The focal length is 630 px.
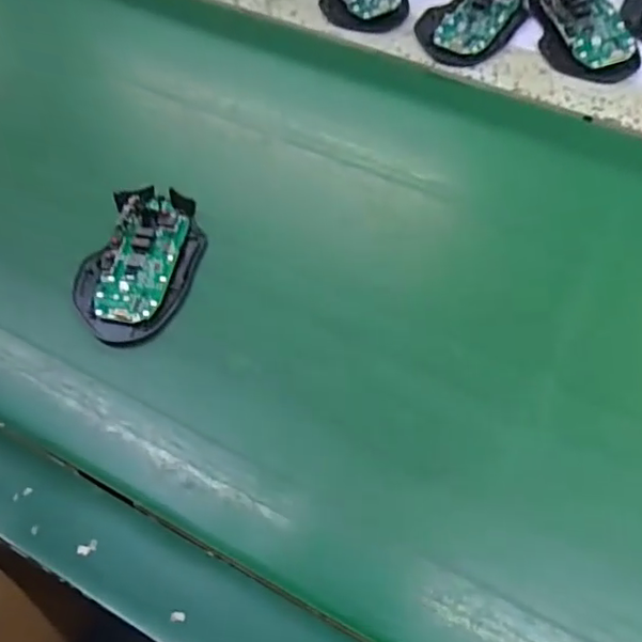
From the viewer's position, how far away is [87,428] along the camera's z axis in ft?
1.222

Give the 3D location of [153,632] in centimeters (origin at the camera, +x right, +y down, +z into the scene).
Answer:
(-8.6, 15.9, 31.3)

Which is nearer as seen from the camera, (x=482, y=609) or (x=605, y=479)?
(x=482, y=609)

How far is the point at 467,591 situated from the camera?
330 millimetres

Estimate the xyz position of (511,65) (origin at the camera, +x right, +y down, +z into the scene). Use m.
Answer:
(0.151, -0.203, 0.525)

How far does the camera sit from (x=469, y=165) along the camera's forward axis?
0.473 metres

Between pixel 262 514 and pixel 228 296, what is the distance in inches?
5.68

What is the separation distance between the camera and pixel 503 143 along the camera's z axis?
0.482 m

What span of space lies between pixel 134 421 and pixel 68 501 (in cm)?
5.8

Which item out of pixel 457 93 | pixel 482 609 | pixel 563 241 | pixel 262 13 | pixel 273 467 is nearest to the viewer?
pixel 482 609

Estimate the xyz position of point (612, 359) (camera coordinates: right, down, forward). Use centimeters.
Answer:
(17.8, 2.4, 39.8)

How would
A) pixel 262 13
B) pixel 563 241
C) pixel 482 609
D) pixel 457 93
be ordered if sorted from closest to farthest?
1. pixel 482 609
2. pixel 563 241
3. pixel 457 93
4. pixel 262 13

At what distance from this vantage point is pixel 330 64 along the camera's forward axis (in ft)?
1.746

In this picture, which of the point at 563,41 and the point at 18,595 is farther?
the point at 563,41

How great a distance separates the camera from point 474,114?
49.5 centimetres

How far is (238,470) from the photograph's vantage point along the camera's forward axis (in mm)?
361

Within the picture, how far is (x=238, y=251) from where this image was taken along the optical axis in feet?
1.422

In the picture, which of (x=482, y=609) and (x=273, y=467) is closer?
(x=482, y=609)

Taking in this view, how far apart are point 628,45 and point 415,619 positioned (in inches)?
18.11

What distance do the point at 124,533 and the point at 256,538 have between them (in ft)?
0.244

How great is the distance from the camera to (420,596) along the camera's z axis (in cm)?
33.0

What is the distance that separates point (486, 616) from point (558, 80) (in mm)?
405

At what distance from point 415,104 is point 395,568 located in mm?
343
